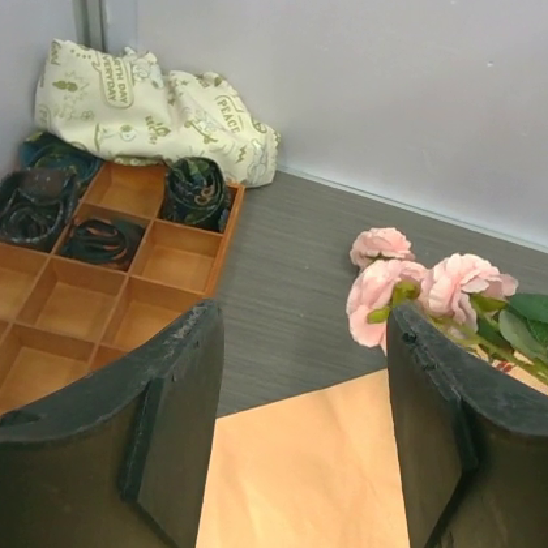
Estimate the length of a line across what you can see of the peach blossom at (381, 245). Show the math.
Real size ~ 6.8 cm
Opposite edges: (351, 251), (408, 241)
Size in the image = sqrt((408 - 351)**2 + (251 - 241)**2) = 58 px
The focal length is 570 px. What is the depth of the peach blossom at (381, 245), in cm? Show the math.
Depth = focal length * real size / size in the image = 570 * 6.8 / 58 = 66.8 cm
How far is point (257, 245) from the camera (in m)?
0.71
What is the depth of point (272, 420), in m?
0.53
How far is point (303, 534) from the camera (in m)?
0.49
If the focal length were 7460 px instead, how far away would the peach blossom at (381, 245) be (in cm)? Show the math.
Depth = focal length * real size / size in the image = 7460 * 6.8 / 58 = 874.6 cm
